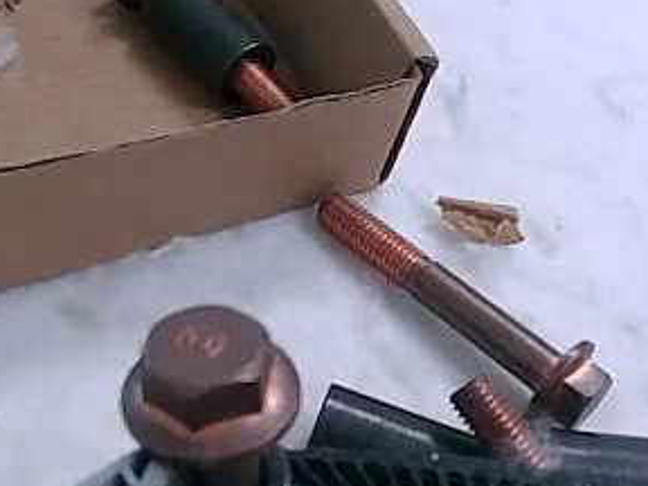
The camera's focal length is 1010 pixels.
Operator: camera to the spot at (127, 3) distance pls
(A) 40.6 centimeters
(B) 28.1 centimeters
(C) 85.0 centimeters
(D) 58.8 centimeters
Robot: B
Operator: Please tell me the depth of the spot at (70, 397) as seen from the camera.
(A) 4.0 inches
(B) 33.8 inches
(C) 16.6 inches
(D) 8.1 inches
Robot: D
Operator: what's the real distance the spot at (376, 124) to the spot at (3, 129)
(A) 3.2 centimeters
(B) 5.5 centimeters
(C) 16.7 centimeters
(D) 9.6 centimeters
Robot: D
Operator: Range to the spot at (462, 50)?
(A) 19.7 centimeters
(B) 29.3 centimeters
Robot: B
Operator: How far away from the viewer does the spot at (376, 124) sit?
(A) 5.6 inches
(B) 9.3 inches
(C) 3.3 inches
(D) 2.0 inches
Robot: B
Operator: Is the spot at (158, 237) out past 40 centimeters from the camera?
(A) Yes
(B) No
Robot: B
